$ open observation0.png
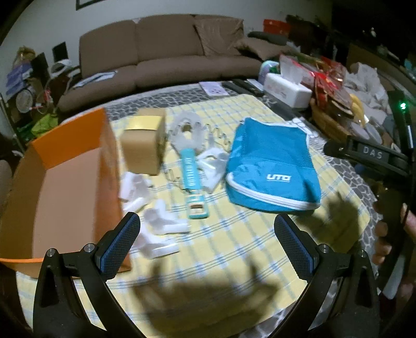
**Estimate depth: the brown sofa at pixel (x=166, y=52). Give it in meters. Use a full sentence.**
The scene depth at the brown sofa at pixel (x=166, y=52) is 1.17 meters.

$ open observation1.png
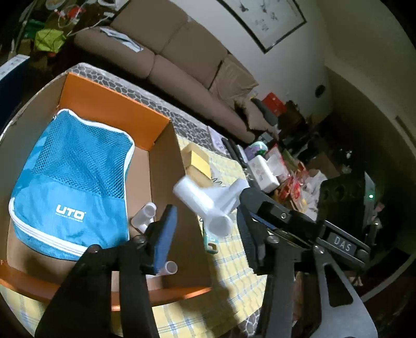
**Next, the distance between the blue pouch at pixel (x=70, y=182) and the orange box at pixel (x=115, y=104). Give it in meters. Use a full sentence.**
The distance separating the blue pouch at pixel (x=70, y=182) and the orange box at pixel (x=115, y=104) is roughly 0.16 meters.

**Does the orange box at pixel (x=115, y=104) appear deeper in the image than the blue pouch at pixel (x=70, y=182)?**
Yes.

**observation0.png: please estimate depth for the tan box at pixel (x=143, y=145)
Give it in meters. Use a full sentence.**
Seen from the camera, the tan box at pixel (x=143, y=145) lies at a depth of 0.23 meters.

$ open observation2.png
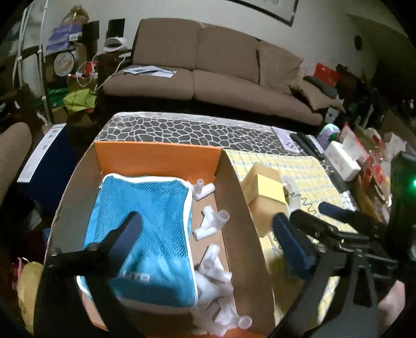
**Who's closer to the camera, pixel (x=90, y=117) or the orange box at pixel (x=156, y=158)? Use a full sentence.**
Between pixel (x=90, y=117) and the orange box at pixel (x=156, y=158), the one closer to the camera is the orange box at pixel (x=156, y=158).

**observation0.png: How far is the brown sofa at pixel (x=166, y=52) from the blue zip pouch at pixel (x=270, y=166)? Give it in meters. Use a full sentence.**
The segment joining the brown sofa at pixel (x=166, y=52) and the blue zip pouch at pixel (x=270, y=166) has a length of 1.49 meters.

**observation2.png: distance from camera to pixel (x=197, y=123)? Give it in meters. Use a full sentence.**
The image puts pixel (x=197, y=123) at a depth of 0.51 meters.

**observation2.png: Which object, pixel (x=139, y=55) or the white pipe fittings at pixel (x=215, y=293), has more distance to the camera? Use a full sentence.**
Of pixel (x=139, y=55) and the white pipe fittings at pixel (x=215, y=293), the more distant from the viewpoint is pixel (x=139, y=55).

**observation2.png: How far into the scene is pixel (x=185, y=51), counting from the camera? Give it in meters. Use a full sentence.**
The camera sees pixel (x=185, y=51) at a depth of 1.13 meters.

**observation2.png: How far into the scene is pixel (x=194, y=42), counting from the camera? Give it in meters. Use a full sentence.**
Pixel (x=194, y=42) appears at a camera distance of 1.10 meters.

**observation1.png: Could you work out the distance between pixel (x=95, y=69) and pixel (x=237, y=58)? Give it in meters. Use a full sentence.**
A straight line from pixel (x=95, y=69) to pixel (x=237, y=58) would be 1.73 meters long.

